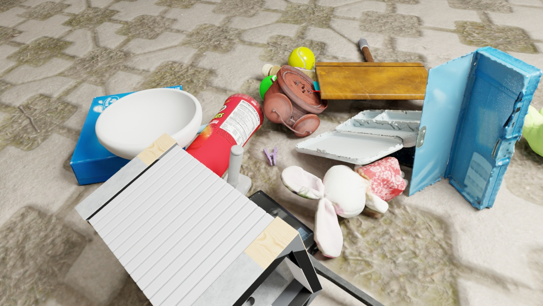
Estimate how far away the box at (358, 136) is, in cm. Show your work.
Opposite edges: (308, 154), (421, 111)
Actual span across the line of sight ≈ 20.7 cm
Span in the image = √((421 - 308)² + (154 - 111)²) = 121 px
Focal length ≈ 390 px
Distance = focal length · actual span / span in the image = 390 · 20.7 / 121 = 66.7 cm
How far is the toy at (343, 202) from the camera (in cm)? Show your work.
Opposite edges: (282, 181), (406, 181)
Actual span across the line of sight ≈ 18.9 cm
Span in the image = 406 - 282 = 124 px
Distance = focal length · actual span / span in the image = 390 · 18.9 / 124 = 59.4 cm
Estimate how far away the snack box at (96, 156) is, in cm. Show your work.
Opposite edges: (104, 95), (96, 183)
Actual span across the line of sight ≈ 17.8 cm
Span in the image = √((104 - 96)² + (183 - 95)²) = 88 px
Distance = focal length · actual span / span in the image = 390 · 17.8 / 88 = 78.9 cm
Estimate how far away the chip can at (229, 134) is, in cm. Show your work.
Opposite edges: (253, 98), (202, 163)
Actual span across the line of sight ≈ 15.0 cm
Span in the image = √((253 - 202)² + (163 - 98)²) = 83 px
Distance = focal length · actual span / span in the image = 390 · 15.0 / 83 = 70.5 cm
